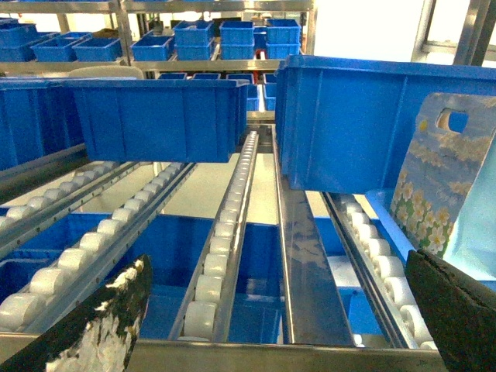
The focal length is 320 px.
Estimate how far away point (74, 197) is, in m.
0.530
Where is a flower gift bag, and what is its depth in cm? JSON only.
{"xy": [448, 155], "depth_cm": 28.2}
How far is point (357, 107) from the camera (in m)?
0.390
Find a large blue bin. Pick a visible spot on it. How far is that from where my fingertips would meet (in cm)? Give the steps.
Where the fingertips would meet: at (283, 263), depth ≈ 10.0 cm
Large blue bin: at (346, 112), depth ≈ 39.3 cm
Ahead = object depth − fingertip depth = 39.3 − 10.0 = 29.3 cm
Right of the fingertips ≈ 10.4 cm
Down from the fingertips ≈ -12.3 cm
Total distance = √(ahead² + right² + down²) = √(29.3² + 10.4² + (-12.3)²) = 33.4 cm
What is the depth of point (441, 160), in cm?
29.2
